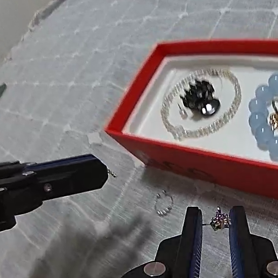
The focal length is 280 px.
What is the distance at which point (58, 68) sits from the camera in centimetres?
50.1

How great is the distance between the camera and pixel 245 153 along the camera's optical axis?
0.529ft

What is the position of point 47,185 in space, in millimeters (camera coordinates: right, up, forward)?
(-52, -25, 150)

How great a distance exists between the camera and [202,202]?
0.646 feet

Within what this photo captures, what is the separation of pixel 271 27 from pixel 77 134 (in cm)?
25.0

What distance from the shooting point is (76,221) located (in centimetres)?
26.2

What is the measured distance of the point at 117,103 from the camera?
0.321 metres

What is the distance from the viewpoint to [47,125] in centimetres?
39.8

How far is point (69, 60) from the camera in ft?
1.620

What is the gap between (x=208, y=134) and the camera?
0.604 ft

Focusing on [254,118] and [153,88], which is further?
[153,88]

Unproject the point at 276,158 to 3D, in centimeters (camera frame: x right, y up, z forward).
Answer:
(7.6, -1.1, 14.4)

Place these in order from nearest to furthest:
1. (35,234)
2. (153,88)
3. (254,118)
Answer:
(254,118)
(153,88)
(35,234)

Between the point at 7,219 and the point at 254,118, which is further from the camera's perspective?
the point at 254,118

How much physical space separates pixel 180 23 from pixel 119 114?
0.197 m

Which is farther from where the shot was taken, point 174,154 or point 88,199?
point 88,199

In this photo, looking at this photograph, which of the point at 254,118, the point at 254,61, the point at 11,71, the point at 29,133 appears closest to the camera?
the point at 254,118

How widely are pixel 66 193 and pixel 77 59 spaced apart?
1.195 feet

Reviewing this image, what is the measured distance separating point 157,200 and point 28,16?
160.5cm

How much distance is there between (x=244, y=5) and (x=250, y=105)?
19.8 centimetres

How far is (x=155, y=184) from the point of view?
0.758ft

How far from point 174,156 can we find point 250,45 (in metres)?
0.096

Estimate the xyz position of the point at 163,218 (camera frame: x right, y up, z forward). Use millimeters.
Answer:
(17, -61, 209)
